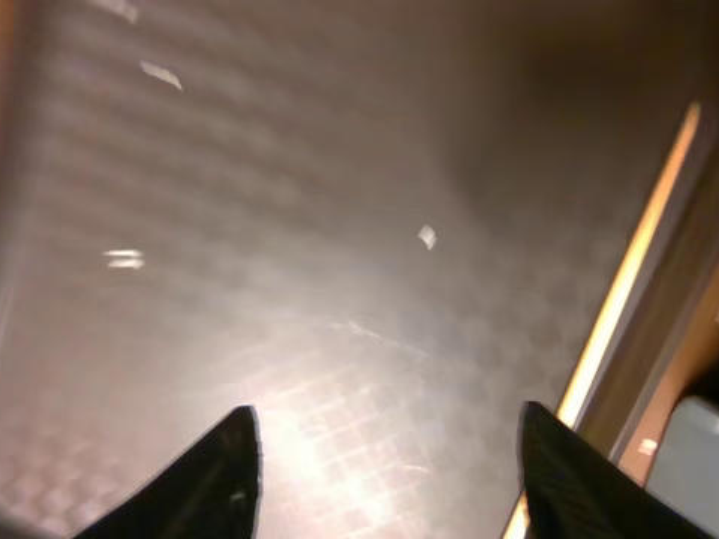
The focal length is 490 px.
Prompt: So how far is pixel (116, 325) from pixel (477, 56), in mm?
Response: 201 mm

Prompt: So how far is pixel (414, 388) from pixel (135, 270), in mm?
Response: 138 mm

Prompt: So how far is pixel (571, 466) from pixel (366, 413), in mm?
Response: 153 mm

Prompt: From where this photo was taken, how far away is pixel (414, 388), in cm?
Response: 21.6 cm

